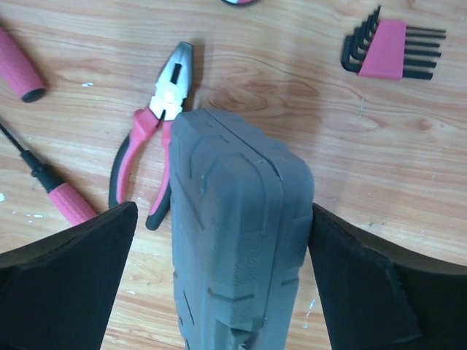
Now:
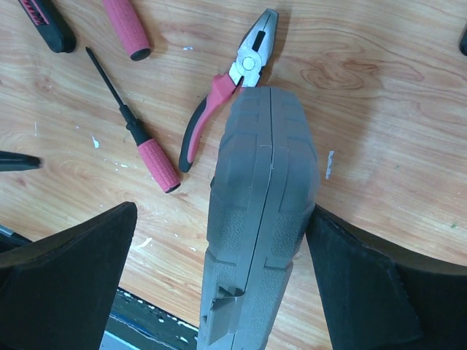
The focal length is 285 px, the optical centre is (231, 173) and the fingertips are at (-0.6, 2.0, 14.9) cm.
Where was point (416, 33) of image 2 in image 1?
[304, 54]
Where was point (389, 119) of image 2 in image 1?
[299, 134]
